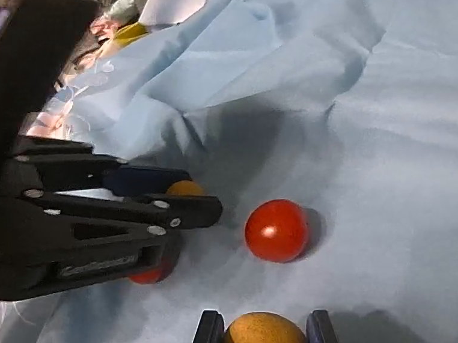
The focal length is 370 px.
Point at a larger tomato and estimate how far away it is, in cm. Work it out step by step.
Location: (276, 230)
Opposite edges: (243, 230), (310, 230)
Size in the image = 310 − 243 = 67 px
Actual size ≈ 3.3 cm
Depth = focal length × actual size / size in the image = 370 × 3.3 / 67 = 18.2 cm
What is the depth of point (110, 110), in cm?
35.0
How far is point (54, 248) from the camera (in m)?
0.106
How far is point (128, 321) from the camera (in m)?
0.200
